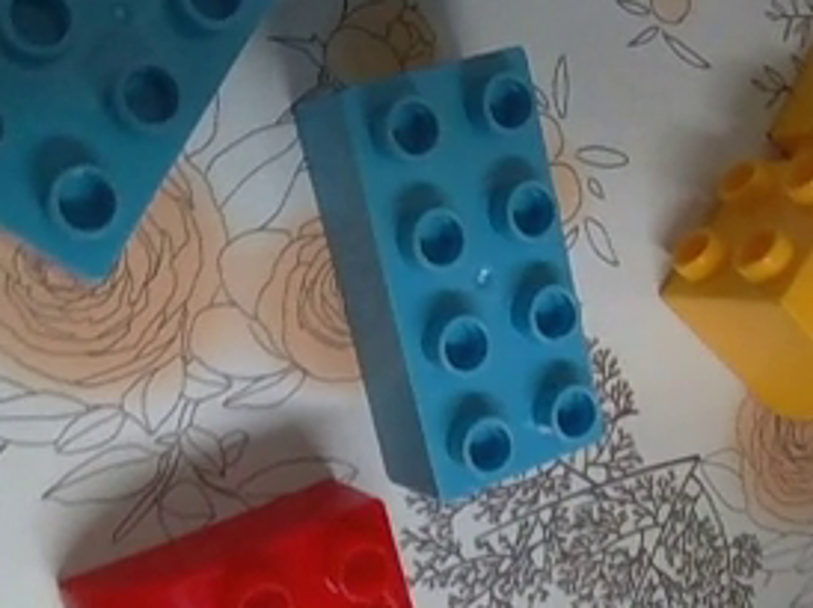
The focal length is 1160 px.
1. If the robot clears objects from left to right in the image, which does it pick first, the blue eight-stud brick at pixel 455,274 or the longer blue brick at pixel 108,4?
The longer blue brick.
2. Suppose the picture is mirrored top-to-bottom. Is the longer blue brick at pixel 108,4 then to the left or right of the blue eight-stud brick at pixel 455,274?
Left.
